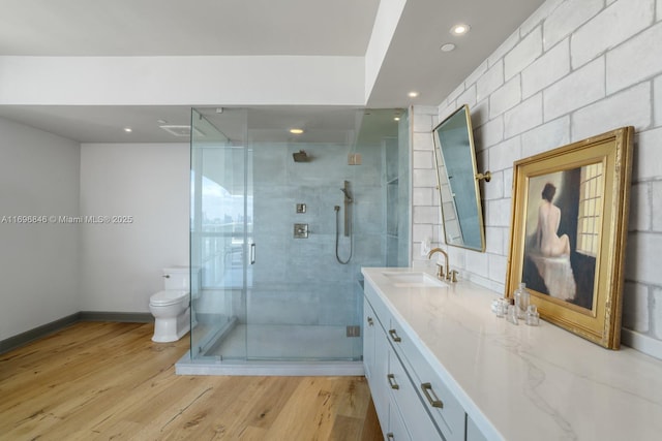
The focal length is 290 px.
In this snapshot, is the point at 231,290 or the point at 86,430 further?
the point at 231,290

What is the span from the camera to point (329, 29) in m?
2.12

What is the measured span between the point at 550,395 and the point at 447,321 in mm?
478

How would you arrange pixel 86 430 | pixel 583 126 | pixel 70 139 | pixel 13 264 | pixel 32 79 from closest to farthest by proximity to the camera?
pixel 583 126
pixel 86 430
pixel 32 79
pixel 13 264
pixel 70 139

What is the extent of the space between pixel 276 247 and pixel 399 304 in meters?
1.81

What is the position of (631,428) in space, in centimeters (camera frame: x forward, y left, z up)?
(55, -56, -39)

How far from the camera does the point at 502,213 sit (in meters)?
1.56

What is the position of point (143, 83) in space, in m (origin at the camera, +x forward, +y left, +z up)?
(2.50, 1.60, 1.17)

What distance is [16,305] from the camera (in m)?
3.01

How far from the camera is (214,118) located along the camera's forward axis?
2674mm

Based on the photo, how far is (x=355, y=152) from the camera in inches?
109

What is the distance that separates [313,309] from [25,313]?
3.05 meters

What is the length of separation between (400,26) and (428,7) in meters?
0.17

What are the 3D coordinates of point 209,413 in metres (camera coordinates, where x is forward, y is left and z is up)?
(2.00, 0.83, -1.32)

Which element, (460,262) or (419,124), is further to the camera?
(419,124)

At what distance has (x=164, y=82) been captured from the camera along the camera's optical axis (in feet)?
8.20

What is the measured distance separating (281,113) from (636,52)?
227 cm

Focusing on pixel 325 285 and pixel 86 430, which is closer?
pixel 86 430

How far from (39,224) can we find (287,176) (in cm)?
282

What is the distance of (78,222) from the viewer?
366 centimetres

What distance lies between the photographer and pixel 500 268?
1.57 meters

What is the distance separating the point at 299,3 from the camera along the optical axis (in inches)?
73.7

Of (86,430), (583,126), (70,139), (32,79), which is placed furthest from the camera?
(70,139)
